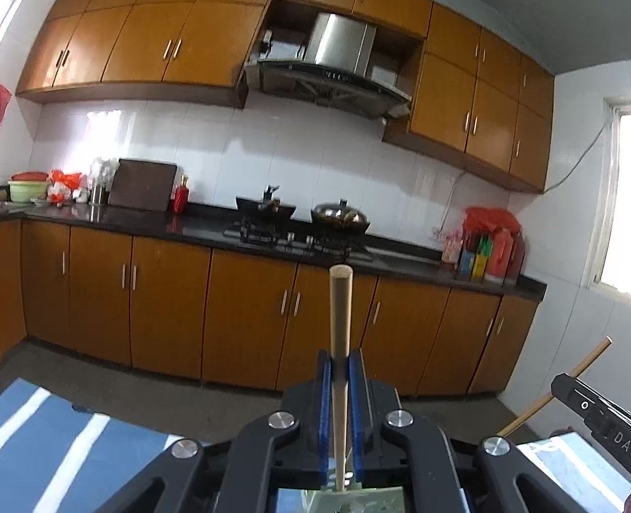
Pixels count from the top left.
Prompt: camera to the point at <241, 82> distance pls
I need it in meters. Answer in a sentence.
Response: From the viewpoint of this photo, the point at <241, 82> is 1.43 m away.

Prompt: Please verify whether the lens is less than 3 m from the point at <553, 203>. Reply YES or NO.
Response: YES

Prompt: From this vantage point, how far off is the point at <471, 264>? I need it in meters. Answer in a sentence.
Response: Seen from the camera, the point at <471, 264> lies at a depth of 1.92 m.

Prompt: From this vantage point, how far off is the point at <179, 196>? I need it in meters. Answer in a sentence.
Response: From the viewpoint of this photo, the point at <179, 196> is 1.69 m away.

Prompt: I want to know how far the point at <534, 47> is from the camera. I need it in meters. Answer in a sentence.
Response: Judging by eye, the point at <534, 47> is 1.49 m from the camera.

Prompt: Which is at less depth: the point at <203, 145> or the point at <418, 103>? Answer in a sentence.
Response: Of the point at <203, 145> and the point at <418, 103>, the shallower in depth is the point at <418, 103>.

